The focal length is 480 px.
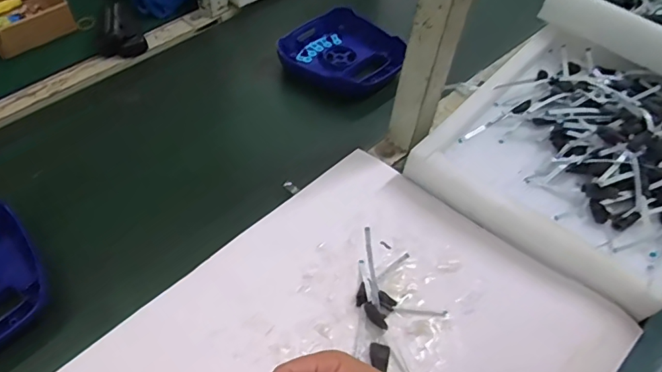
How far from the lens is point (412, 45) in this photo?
55.7 centimetres

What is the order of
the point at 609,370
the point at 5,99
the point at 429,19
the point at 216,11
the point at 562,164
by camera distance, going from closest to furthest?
the point at 609,370 < the point at 429,19 < the point at 562,164 < the point at 5,99 < the point at 216,11

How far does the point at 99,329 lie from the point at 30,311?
0.18 metres

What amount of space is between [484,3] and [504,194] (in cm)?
81.2

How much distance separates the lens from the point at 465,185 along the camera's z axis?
0.56 meters

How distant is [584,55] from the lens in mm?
686

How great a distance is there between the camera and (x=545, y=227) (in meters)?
0.53

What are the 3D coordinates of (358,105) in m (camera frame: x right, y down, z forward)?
(0.036, -0.117, 0.719)

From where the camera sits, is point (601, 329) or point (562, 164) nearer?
point (601, 329)

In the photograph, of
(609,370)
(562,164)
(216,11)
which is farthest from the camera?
(216,11)

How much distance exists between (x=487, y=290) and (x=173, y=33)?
0.64 metres

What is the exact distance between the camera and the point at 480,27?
1277 mm

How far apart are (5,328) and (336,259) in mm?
354

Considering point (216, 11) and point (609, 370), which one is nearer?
point (609, 370)

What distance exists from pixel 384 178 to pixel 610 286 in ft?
0.85

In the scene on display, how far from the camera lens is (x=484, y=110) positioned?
2.132 feet

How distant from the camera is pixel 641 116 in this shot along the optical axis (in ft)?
1.96

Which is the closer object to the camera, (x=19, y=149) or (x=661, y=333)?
(x=661, y=333)

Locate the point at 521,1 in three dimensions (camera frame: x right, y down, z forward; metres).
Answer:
(0.408, -0.401, 1.145)

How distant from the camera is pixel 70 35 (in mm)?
774

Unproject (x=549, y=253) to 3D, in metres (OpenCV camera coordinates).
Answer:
(0.228, 0.074, 0.539)

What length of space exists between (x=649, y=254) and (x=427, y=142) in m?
0.25

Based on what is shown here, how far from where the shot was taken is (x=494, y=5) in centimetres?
121.0
